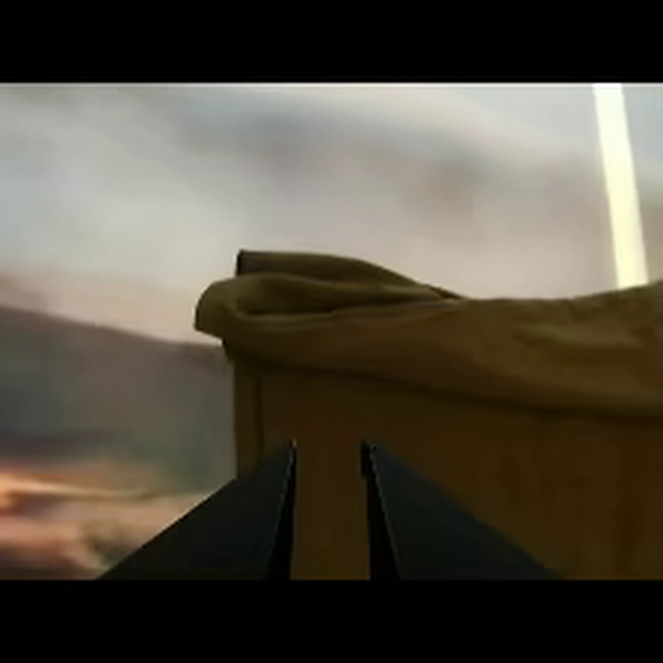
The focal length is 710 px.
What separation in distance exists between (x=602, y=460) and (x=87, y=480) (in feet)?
0.995

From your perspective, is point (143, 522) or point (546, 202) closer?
point (143, 522)

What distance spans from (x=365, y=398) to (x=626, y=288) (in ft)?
0.737

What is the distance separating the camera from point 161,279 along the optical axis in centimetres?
40.4

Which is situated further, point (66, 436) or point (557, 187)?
point (557, 187)

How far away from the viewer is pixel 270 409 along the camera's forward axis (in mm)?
392

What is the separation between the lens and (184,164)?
434 millimetres

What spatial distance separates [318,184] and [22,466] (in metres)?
0.244

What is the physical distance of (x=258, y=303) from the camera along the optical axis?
0.404 meters

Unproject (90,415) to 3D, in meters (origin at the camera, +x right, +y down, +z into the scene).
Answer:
(-0.113, 0.038, 0.368)

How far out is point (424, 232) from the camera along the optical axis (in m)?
0.469

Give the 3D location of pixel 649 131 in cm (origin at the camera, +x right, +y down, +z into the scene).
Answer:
(26.8, -16.6, 55.9)

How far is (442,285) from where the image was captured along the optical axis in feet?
1.503

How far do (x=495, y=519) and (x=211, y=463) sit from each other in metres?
0.166

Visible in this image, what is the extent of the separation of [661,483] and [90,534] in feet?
1.114

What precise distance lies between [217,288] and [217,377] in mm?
51

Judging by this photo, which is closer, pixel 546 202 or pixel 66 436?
pixel 66 436

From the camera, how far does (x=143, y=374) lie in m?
0.383

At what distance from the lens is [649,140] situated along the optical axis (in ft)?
1.824

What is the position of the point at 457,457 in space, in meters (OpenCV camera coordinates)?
(0.087, 0.067, 0.416)

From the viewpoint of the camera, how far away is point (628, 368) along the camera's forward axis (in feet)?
1.530
